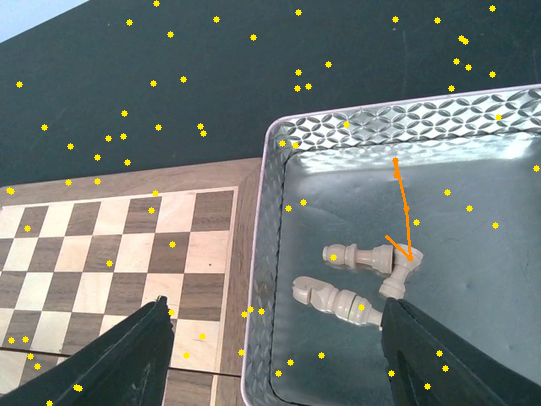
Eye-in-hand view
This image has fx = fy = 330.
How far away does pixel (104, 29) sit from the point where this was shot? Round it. ~43 cm
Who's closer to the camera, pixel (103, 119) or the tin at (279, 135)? the tin at (279, 135)
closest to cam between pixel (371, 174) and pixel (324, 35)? pixel (371, 174)
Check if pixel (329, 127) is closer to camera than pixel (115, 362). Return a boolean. false
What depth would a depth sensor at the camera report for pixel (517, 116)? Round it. ~19 cm
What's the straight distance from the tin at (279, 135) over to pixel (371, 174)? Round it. ~7 cm
